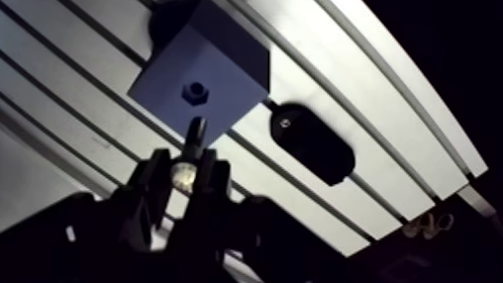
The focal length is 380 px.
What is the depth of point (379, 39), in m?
0.305
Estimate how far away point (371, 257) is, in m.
2.029
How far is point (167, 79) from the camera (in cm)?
25.8
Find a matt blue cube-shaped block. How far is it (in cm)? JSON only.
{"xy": [203, 78], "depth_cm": 25.7}
